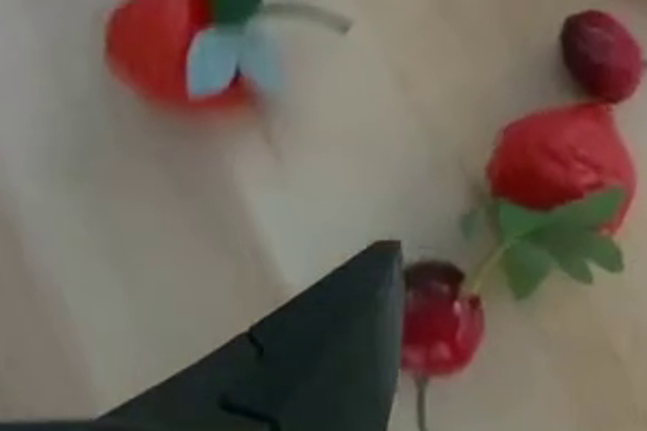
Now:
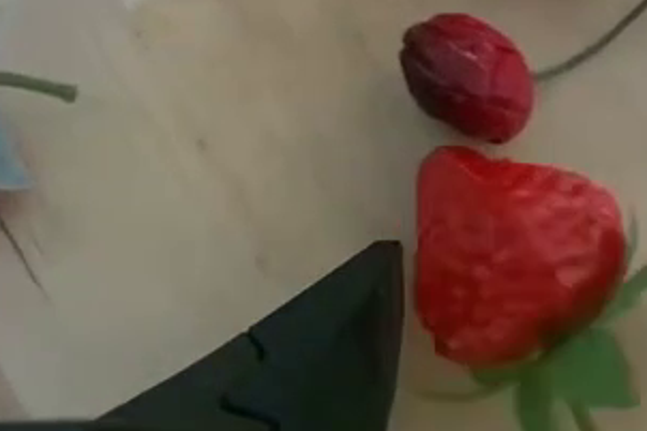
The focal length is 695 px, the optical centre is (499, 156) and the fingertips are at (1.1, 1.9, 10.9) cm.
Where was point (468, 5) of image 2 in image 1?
[597, 9]
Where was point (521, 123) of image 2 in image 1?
[632, 91]
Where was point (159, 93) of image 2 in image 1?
[374, 41]
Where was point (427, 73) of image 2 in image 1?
[581, 46]
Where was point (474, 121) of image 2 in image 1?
[604, 83]
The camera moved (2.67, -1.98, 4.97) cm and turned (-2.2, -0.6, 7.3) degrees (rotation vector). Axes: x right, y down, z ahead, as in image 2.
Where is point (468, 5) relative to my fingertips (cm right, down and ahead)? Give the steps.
Same point in image 1: (597, 9)
Lens distortion: small
Without the rotation = (597, 9) rotated by (2.2, 0.6, -7.3) degrees = (584, -31)
Parallax in x = 584 - 468 = 116 px
Pixels from centre = 584 - 499 = 85 px
Depth = (focal length * move right - pixels from centre * move ahead) / parallax = (695 * 2.67 - 85 * 4.97) / 116 = (1855.65 - 422.45) / 116 = 1433.2 / 116 = 12.4 cm
Right of the camera = (x - centre x) * depth / focal length = (468 - 499) * 12.4 / 695 = -0.6 cm
Down from the camera = (y - centre y) * depth / focal length = (5 - 156) * 12.4 / 695 = -2.7 cm
From the fingertips = (right, down, depth) - fingertips = (-0.6, -2.7, 12.4) - (1.1, 1.9, 10.9) = (-1.7, -4.6, 1.5) cm
If I closed now, would that point be between the fingertips? no
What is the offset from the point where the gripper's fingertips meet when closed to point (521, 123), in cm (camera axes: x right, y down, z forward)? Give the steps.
Same point in image 1: (632, 91)
Lens distortion: small
Without the rotation = (632, 91) rotated by (2.2, 0.6, -7.3) degrees = (629, 47)
Parallax in x = 629 - 521 = 108 px
Pixels from centre = 629 - 499 = 130 px
Depth = (focal length * move right - pixels from centre * move ahead) / parallax = (695 * 2.67 - 130 * 4.97) / 108 = (1855.65 - 646.1) / 108 = 1209.55 / 108 = 11.2 cm
Right of the camera = (x - centre x) * depth / focal length = (521 - 499) * 11.2 / 695 = 0.4 cm
Down from the camera = (y - centre y) * depth / focal length = (123 - 156) * 11.2 / 695 = -0.5 cm
From the fingertips = (right, down, depth) - fingertips = (0.4, -0.5, 11.2) - (1.1, 1.9, 10.9) = (-0.7, -2.4, 0.3) cm
If I closed now, would that point be between the fingertips? no
